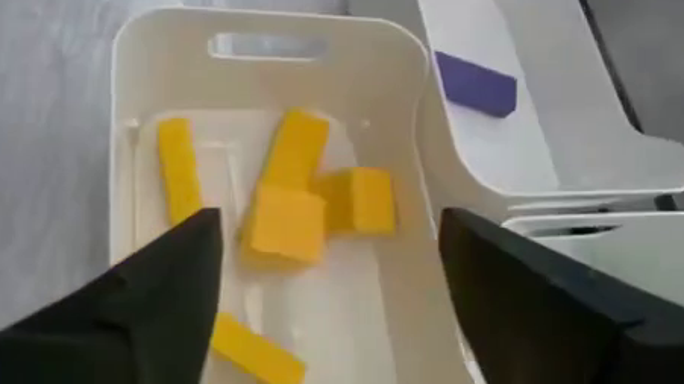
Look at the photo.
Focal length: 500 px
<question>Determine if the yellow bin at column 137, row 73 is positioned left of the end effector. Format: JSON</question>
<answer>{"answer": true}</answer>
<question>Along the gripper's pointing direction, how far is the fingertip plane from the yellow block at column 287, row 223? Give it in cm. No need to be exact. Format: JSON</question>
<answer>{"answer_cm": 9}</answer>
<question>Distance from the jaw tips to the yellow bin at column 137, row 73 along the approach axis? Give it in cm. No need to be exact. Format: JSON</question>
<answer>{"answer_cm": 12}</answer>
